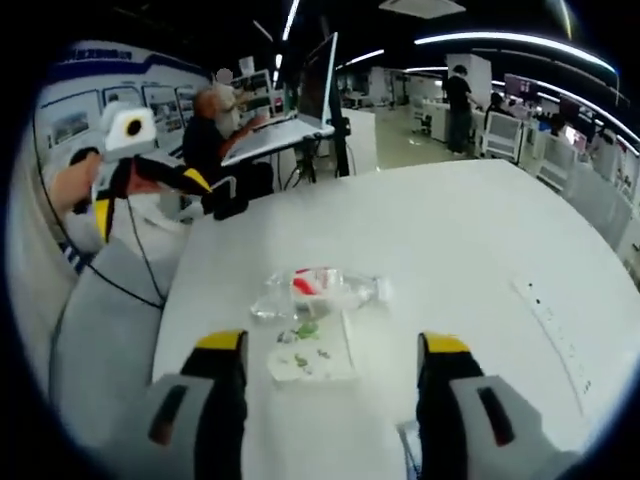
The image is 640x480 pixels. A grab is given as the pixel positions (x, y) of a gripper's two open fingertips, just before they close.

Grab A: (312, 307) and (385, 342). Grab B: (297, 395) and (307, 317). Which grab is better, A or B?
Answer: B

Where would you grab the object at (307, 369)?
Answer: [[309, 318], [310, 393]]

